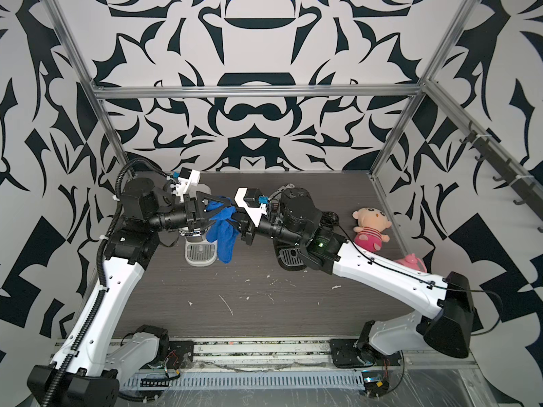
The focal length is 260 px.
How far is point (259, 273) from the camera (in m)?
0.915
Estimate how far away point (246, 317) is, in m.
0.828
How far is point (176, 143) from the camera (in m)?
1.132
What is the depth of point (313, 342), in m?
0.786
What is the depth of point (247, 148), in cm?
115.5
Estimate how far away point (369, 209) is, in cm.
98.8
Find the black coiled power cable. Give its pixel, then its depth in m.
(329, 219), 1.025 m
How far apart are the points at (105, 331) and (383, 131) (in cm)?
117.6
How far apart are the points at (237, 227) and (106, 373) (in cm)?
36.0
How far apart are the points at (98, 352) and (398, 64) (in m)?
1.140
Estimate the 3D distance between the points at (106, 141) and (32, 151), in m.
0.402
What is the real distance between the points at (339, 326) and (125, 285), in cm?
67.0
